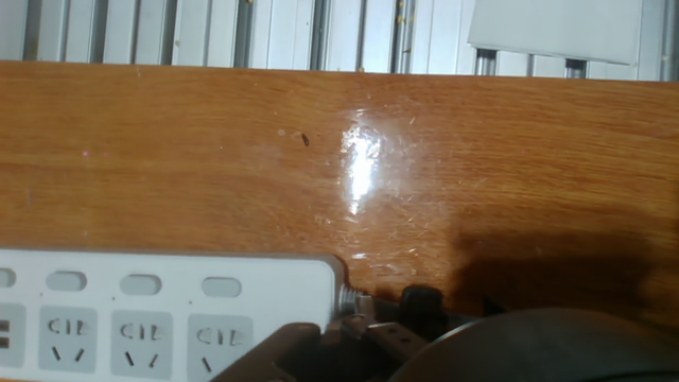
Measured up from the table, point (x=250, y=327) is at 0.031 m.
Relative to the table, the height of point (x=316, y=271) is 0.029 m.
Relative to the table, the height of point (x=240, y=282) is 0.031 m.
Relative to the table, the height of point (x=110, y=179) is 0.000 m.
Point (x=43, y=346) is 0.031 m above the table.
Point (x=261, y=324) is 0.031 m above the table.
